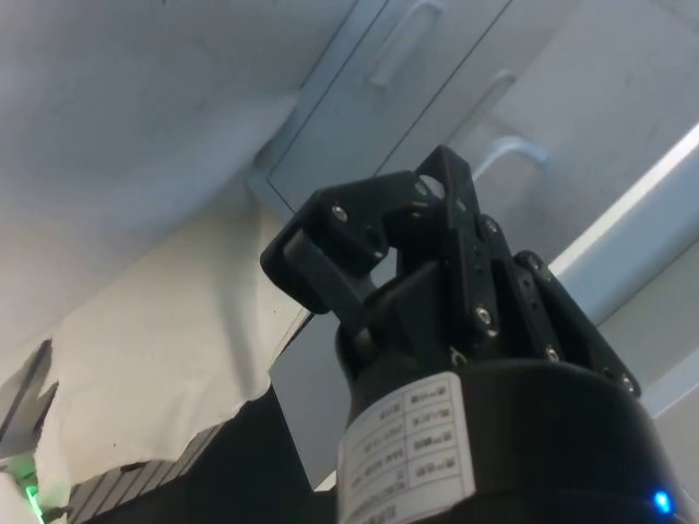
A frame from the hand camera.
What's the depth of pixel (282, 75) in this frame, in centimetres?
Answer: Approx. 50 cm.
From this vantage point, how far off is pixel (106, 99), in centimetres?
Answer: Approx. 41 cm.
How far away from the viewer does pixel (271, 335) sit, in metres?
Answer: Approx. 0.88 m.
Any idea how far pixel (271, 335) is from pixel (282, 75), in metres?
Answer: Approx. 0.45 m.
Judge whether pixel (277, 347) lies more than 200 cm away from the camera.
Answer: No.
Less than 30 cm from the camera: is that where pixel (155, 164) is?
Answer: No.
